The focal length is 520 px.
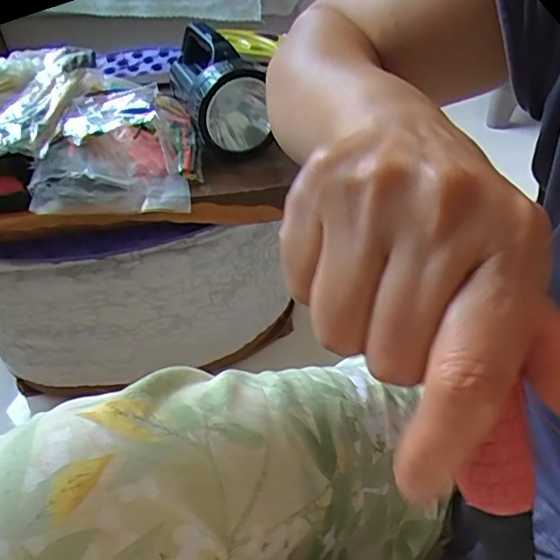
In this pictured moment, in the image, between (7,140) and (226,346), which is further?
(226,346)

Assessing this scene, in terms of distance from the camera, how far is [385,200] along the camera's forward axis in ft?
0.44

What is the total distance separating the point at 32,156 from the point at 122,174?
0.300 ft

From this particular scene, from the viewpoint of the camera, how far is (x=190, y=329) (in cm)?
69.7

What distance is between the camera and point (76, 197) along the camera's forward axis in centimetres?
54.4

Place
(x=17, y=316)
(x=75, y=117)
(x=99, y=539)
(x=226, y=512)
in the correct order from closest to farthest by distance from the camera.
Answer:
(x=99, y=539) → (x=226, y=512) → (x=75, y=117) → (x=17, y=316)

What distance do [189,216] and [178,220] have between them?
0.51 inches

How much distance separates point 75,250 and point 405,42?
1.377 ft

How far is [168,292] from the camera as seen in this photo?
0.66 metres

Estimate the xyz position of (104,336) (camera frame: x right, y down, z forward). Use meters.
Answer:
(-0.225, 0.072, 0.670)

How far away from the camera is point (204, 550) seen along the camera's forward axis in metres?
0.21

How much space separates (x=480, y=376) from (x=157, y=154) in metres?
0.55

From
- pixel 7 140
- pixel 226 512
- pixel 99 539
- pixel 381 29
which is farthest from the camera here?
pixel 7 140

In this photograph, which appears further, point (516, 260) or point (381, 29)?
point (381, 29)

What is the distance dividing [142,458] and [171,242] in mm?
440

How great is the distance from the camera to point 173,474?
210mm

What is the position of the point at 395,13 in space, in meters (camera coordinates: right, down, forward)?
(0.062, -0.142, 0.280)

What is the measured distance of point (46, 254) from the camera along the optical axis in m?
0.57

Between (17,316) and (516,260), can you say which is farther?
(17,316)

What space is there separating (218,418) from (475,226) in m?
0.16

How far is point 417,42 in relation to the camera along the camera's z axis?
0.932 ft

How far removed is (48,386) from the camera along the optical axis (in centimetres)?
74.5

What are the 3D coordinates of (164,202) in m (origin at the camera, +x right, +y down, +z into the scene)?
(-0.126, -0.085, 0.571)
